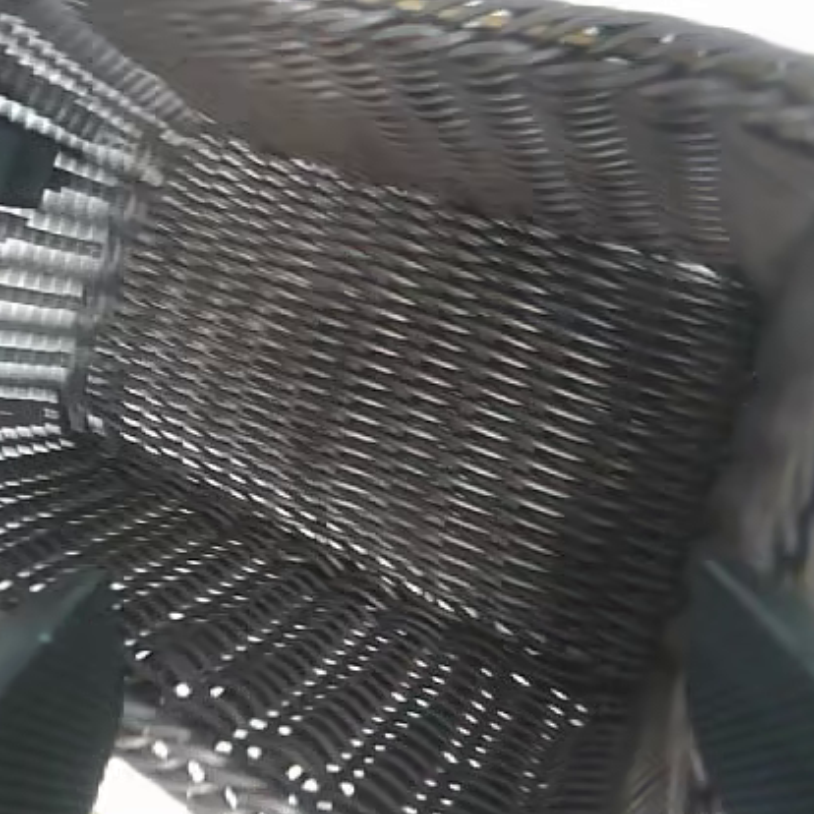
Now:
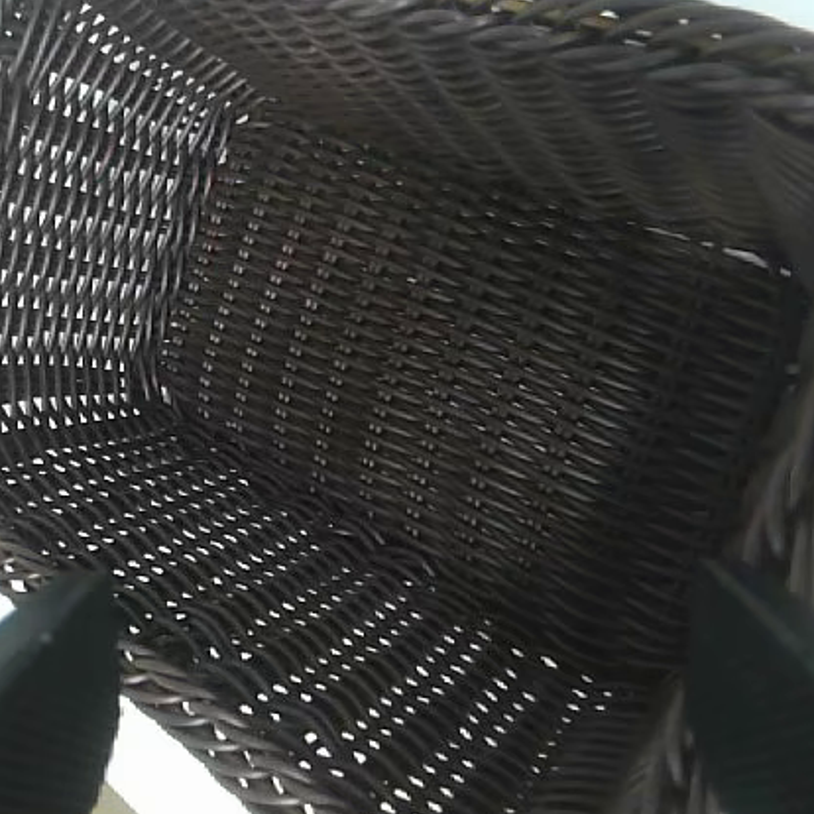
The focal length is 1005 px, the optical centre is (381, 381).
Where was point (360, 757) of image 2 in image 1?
[348, 788]
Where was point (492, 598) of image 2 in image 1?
[458, 618]
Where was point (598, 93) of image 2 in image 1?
[576, 107]
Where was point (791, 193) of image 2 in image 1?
[764, 204]
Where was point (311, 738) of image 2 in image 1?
[295, 772]
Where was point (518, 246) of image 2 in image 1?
[472, 264]
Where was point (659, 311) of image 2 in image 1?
[614, 324]
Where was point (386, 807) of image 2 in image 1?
out of view
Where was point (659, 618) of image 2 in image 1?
[629, 628]
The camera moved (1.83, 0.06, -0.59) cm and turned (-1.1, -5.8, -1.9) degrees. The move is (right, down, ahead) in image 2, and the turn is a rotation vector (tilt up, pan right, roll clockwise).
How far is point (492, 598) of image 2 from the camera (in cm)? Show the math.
Same point in image 1: (458, 618)
Lens distortion: small
Corrected for the turn = (458, 618) rotated by (1.1, 5.8, 1.9) degrees = (553, 605)
Shift in x = 553 − 492 = 61 px
Pixels from centre = 553 − 381 = 172 px
Depth = (focal length × move right − pixels from centre × move ahead) ÷ shift = (1005 × 1.83 − 172 × (-0.59)) ÷ 61 = (1839.15 − (-101.48)) ÷ 61 = 1940.63 ÷ 61 = 31.8 cm
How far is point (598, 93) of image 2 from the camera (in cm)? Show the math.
Same point in image 1: (576, 107)
Lens distortion: small
Corrected for the turn = (576, 107) rotated by (1.1, 5.8, 1.9) degrees = (695, 87)
Shift in x = 695 − 598 = 97 px
Pixels from centre = 695 − 381 = 314 px
Depth = (focal length × move right − pixels from centre × move ahead) ÷ shift = (1005 × 1.83 − 314 × (-0.59)) ÷ 97 = (1839.15 − (-185.26)) ÷ 97 = 2024.41 ÷ 97 = 20.9 cm
